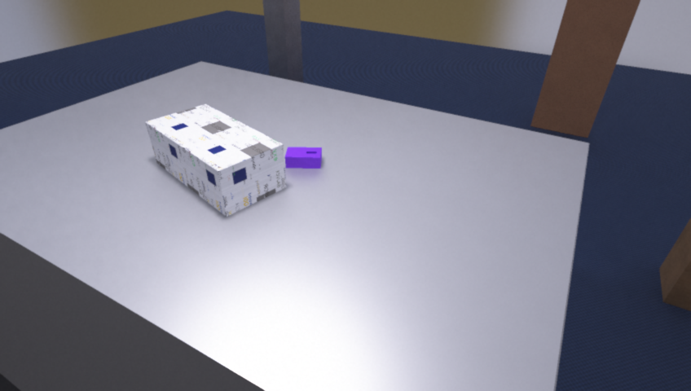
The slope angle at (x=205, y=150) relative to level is 0°.
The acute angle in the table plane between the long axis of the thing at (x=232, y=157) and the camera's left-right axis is 44°.
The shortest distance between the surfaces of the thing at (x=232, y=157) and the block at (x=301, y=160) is 1.6 inches.
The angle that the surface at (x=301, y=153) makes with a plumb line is 88°.
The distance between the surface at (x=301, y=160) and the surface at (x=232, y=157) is 6.4 inches.
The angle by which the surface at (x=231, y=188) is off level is 90°.
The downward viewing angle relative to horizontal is 34°.
